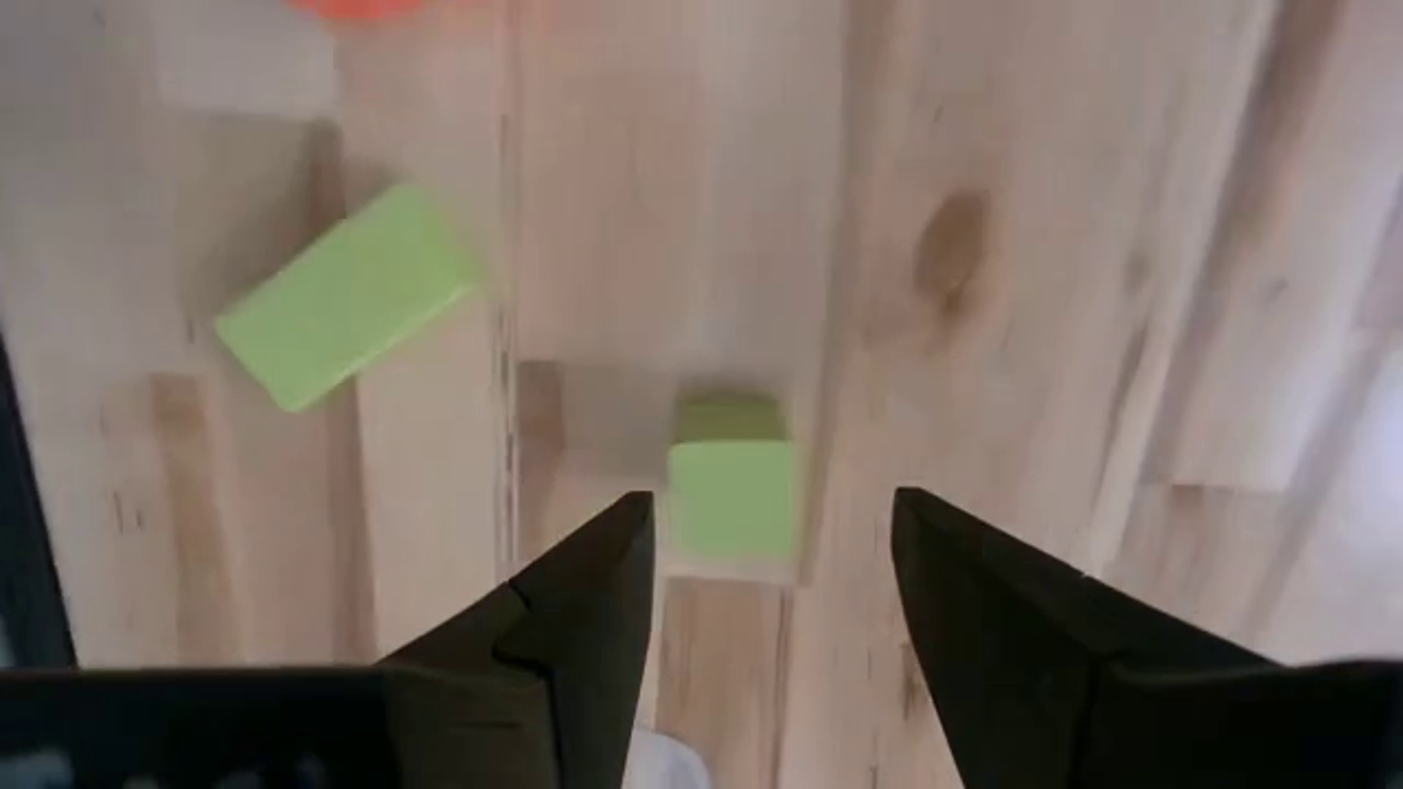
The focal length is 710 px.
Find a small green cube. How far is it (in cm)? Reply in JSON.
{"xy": [735, 494], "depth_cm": 17.3}
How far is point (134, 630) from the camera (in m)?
0.22
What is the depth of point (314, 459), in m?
0.20
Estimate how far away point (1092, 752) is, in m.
0.06
